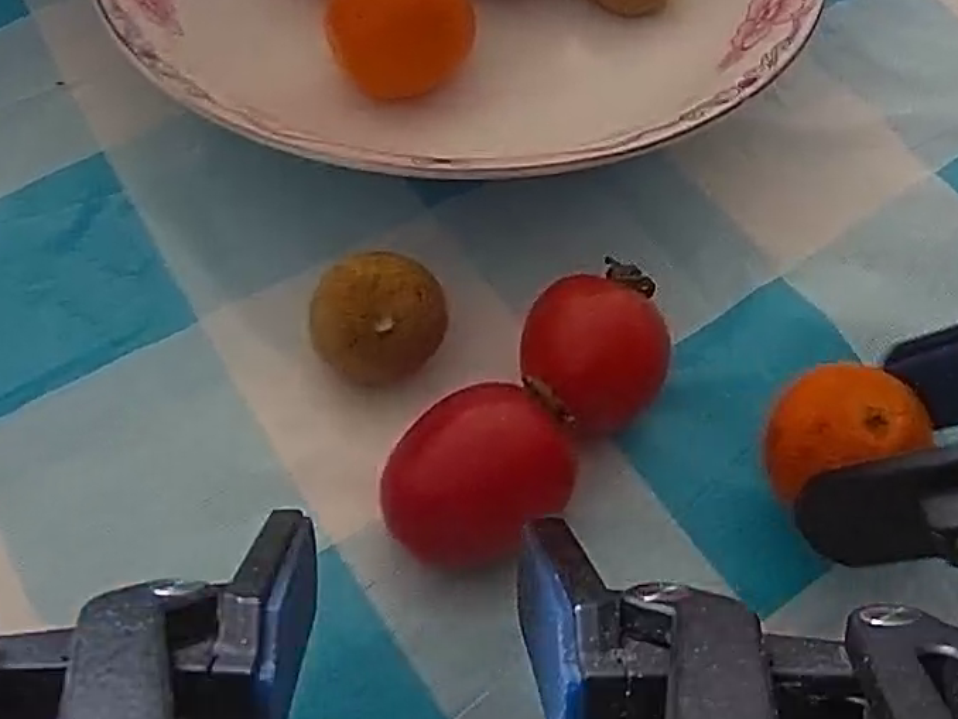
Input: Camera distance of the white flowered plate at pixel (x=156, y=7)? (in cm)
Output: 23.9
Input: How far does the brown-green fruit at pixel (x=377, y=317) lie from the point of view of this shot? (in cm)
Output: 19.4
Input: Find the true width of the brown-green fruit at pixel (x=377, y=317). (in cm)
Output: 2.6
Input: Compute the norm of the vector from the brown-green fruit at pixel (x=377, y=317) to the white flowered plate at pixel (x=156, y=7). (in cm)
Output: 10.1
